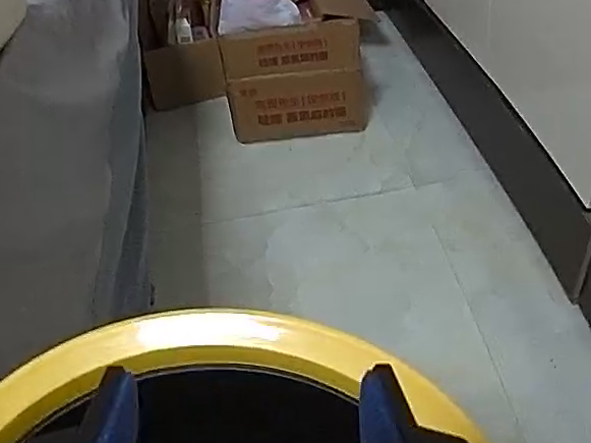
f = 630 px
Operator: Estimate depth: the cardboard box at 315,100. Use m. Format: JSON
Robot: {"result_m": 1.274}
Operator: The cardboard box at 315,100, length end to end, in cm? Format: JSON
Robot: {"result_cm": 28.9}
